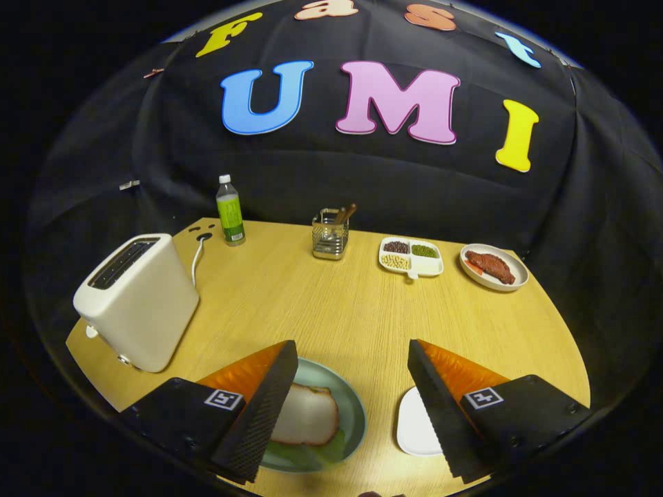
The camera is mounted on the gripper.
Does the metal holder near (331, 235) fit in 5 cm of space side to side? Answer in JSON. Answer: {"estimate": false}
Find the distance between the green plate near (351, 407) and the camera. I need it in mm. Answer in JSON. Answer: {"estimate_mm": 216}
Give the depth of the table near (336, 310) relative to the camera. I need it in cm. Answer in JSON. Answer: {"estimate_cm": 38.8}
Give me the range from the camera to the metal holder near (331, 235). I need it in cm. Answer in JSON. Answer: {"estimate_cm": 50.9}
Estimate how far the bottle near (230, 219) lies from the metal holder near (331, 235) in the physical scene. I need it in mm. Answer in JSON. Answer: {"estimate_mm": 275}
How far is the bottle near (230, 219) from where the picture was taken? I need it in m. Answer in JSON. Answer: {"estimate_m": 0.512}
